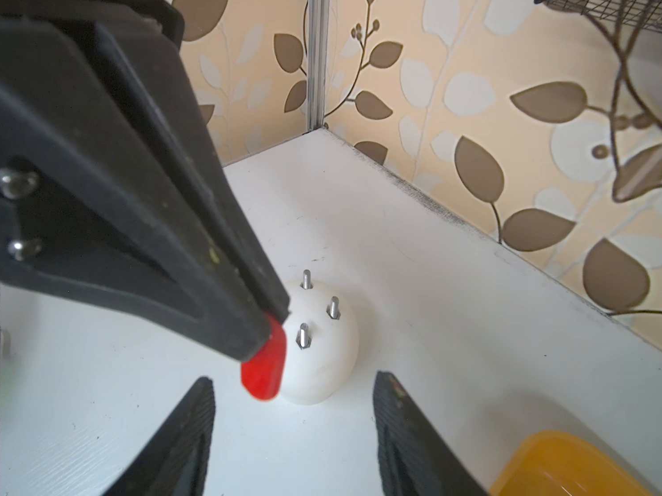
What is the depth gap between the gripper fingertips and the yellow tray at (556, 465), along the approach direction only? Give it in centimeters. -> 10.1
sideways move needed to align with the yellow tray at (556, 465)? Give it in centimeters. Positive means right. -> 25.8
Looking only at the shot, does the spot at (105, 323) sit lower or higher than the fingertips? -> higher
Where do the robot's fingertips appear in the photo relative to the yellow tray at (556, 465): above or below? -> above
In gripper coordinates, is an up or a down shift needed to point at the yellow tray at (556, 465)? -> down
